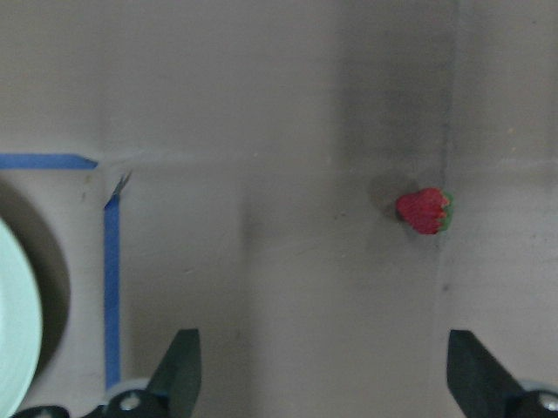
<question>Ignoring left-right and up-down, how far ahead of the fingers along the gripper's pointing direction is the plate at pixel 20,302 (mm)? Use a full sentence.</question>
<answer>The along-axis distance from the fingertips to the plate at pixel 20,302 works out to 97 millimetres.</answer>
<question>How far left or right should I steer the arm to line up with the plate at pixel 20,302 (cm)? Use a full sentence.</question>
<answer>The horizontal offset in the image from the tool tip to the plate at pixel 20,302 is 18 centimetres to the left.</answer>
